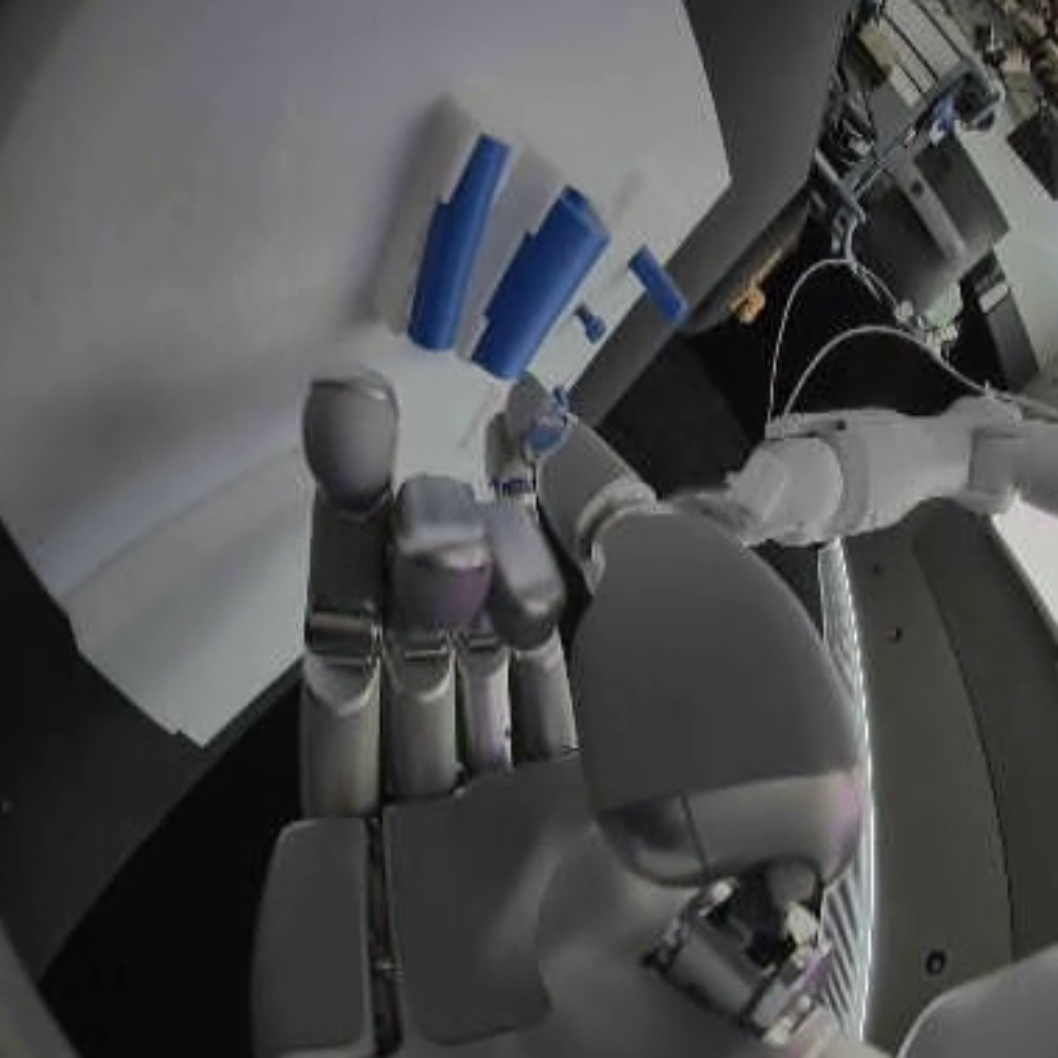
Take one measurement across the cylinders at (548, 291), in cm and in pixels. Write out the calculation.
True size ≈ 2.5 cm
Edge pixels: (509, 266), (571, 305)
Size in the image = sqrt((571 - 509)^2 + (305 - 266)^2) = 73 px
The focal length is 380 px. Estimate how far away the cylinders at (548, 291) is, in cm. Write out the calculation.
Distance = focal length * true size / size in the image = 380 * 2.5 / 73 = 13.0 cm
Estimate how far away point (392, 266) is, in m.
0.097
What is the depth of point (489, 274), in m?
0.124
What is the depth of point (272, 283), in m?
0.068
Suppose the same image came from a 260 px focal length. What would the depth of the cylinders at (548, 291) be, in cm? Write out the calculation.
Distance = focal length * true size / size in the image = 260 * 2.5 / 73 = 8.9 cm
